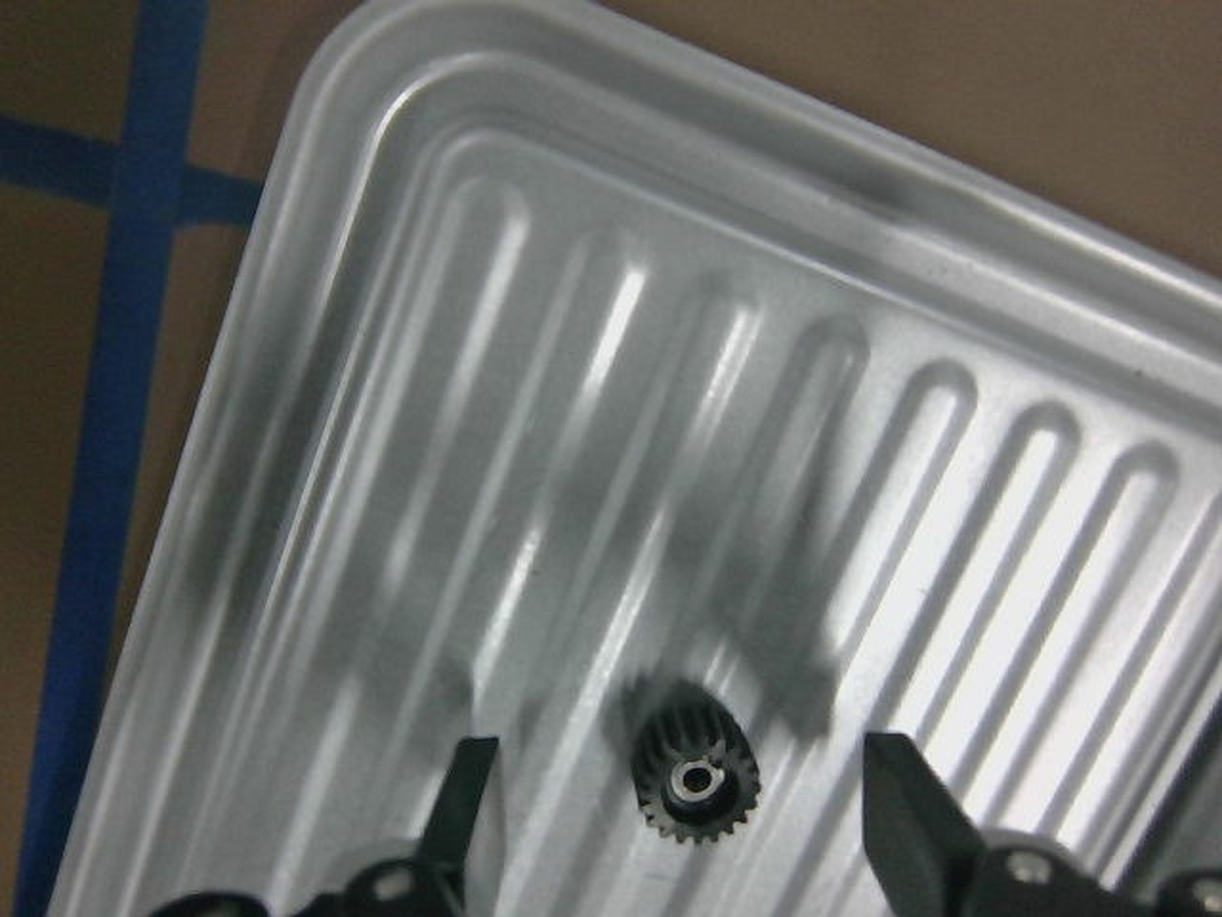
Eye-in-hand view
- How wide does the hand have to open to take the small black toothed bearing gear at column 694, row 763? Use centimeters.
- Probably around 2.1 centimeters.
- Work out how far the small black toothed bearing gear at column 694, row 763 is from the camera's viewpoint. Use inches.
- 6.0 inches or so.
